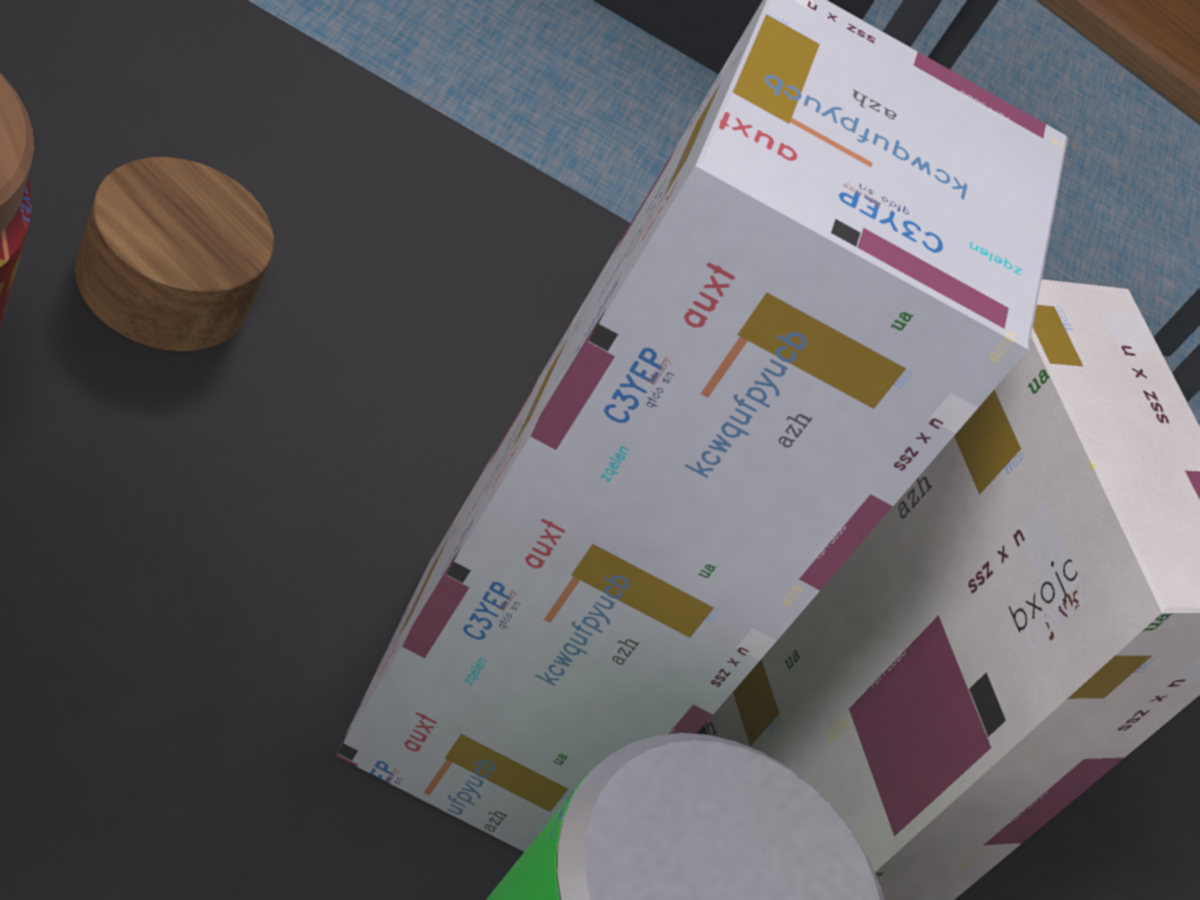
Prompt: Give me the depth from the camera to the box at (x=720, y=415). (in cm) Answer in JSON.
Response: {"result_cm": 38}

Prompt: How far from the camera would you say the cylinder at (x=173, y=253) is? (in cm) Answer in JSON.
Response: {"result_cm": 54}

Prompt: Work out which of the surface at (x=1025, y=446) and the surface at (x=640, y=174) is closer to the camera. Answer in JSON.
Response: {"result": "surface at (x=1025, y=446)"}

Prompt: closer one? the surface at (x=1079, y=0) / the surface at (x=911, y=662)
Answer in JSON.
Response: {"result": "surface at (x=911, y=662)"}

